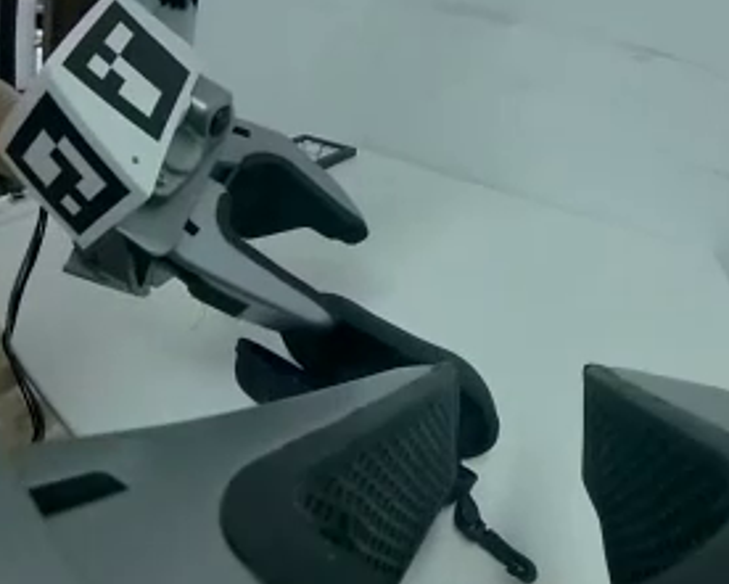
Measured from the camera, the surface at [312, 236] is 49 cm away.
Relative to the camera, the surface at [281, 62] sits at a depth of 76 cm.
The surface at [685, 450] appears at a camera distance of 6 cm.
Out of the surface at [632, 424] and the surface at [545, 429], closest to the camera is the surface at [632, 424].
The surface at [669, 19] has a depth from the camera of 35 cm.
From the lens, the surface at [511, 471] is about 25 cm away.
